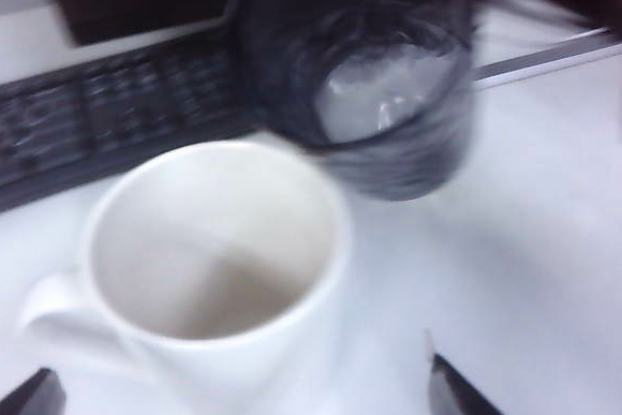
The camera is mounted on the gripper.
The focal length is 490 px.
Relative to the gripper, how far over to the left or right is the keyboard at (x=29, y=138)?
17.6 cm left, roughly.
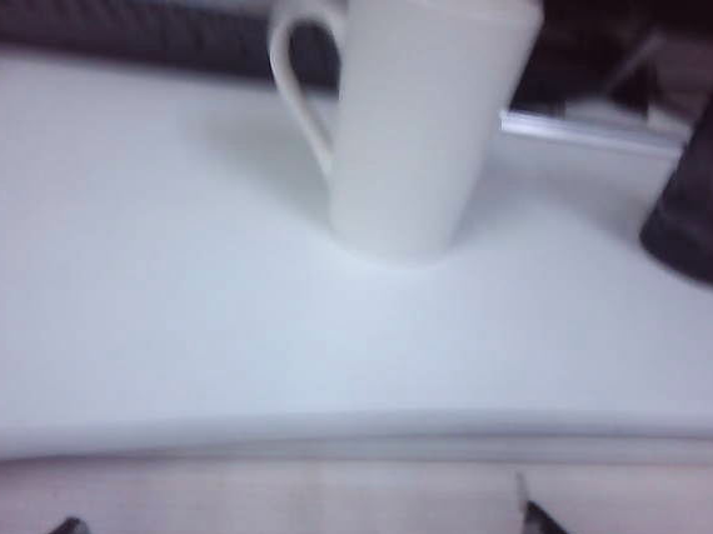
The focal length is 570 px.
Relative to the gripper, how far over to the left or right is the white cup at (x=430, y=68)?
3.7 cm right, roughly.
